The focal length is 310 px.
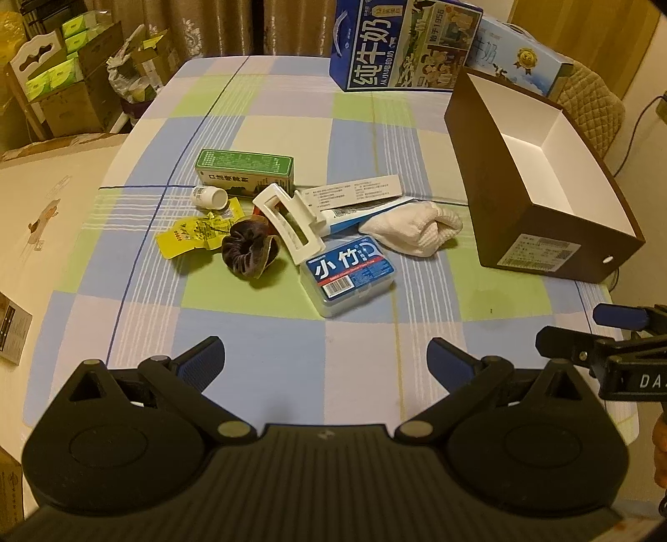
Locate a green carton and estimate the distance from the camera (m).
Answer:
(245, 172), 0.333 m

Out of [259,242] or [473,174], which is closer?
[259,242]

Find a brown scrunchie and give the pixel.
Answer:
(248, 254)

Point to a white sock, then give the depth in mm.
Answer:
(413, 229), 316 mm

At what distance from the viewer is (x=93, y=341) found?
25.9cm

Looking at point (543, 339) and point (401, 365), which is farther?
point (401, 365)

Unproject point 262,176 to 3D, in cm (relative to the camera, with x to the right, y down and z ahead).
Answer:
(-7.2, -10.0, 33.6)

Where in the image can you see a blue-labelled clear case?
[349,274]

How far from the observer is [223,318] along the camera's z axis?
11.50 inches

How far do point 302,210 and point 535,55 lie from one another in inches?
22.95

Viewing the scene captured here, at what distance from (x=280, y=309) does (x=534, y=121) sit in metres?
0.604

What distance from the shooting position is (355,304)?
314 mm

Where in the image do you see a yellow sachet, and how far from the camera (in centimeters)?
(189,235), 31.0 centimeters

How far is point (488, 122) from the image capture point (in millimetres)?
340

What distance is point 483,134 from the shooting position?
0.355 metres

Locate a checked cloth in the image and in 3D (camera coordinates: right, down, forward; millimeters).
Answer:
[292, 334], at (-32, 65, 292)

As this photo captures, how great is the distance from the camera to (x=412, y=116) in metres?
0.514

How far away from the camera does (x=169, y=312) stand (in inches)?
11.36

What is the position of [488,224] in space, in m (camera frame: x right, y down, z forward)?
(0.198, -0.050, 0.344)

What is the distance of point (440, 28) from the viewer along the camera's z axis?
441 mm

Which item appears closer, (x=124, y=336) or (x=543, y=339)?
(x=543, y=339)

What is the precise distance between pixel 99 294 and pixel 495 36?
32.51 inches

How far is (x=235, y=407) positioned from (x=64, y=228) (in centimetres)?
79.4
